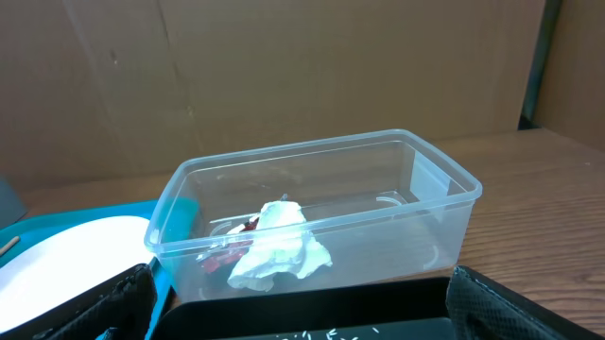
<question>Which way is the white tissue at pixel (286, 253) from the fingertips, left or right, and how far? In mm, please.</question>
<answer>13 millimetres to the left</answer>
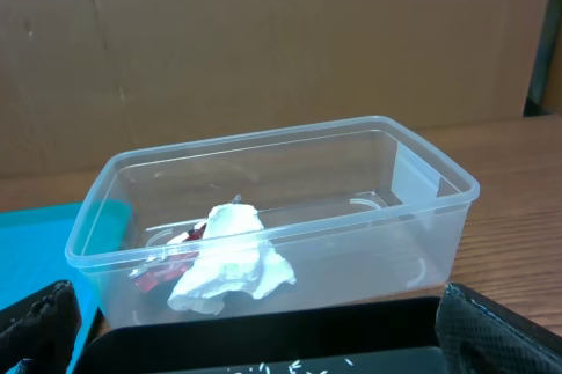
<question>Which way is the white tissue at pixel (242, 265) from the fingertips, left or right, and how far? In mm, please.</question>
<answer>11 millimetres to the left</answer>
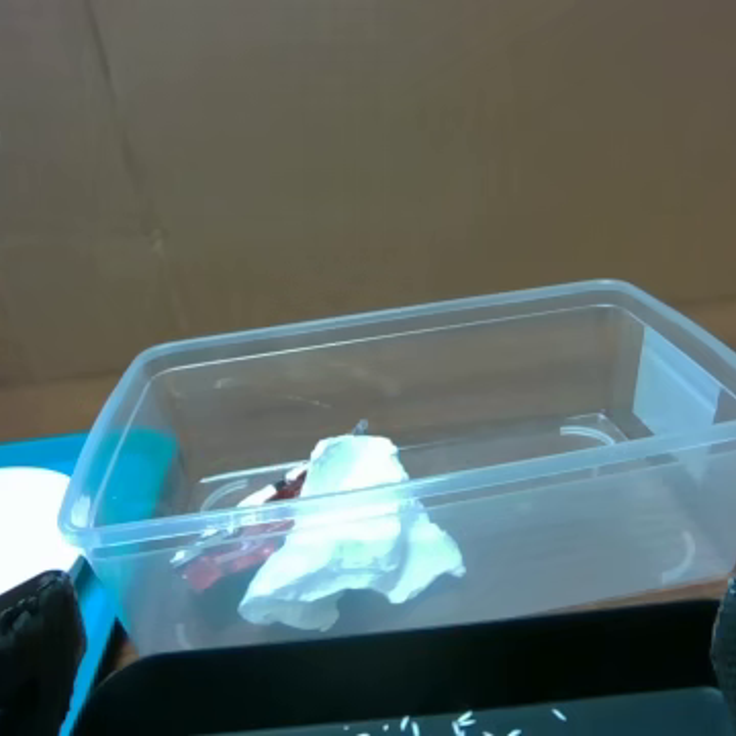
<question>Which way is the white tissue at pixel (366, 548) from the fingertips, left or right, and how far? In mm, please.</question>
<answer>13 millimetres to the left</answer>
